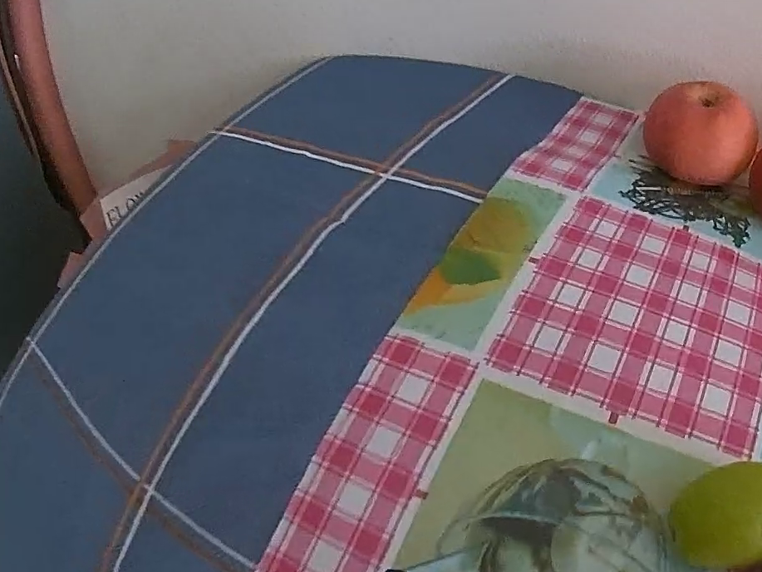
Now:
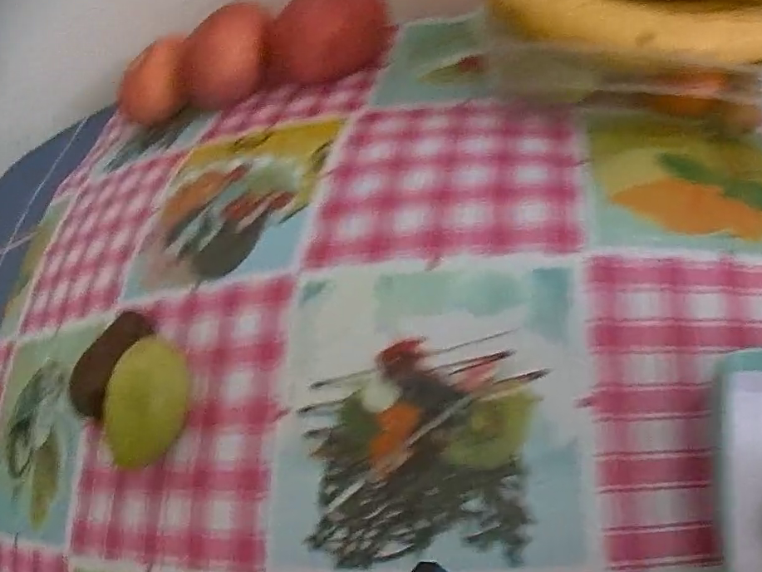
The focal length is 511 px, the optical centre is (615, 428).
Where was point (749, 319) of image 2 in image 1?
out of view
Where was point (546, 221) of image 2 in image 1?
out of view
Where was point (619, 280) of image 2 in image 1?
out of view
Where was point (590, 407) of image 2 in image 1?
out of view
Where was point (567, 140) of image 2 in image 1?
out of view
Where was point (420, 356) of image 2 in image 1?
out of view
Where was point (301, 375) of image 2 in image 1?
out of view
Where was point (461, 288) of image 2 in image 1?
out of view
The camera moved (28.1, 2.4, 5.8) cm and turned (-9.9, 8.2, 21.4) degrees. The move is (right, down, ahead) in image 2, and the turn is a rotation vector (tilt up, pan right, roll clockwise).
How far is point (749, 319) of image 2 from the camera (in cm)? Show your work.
Match in image 1: out of view, so can't triangulate
Depth ≈ 20.3 cm
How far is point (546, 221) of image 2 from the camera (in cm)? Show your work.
Match in image 1: out of view, so can't triangulate
Depth ≈ 20.4 cm
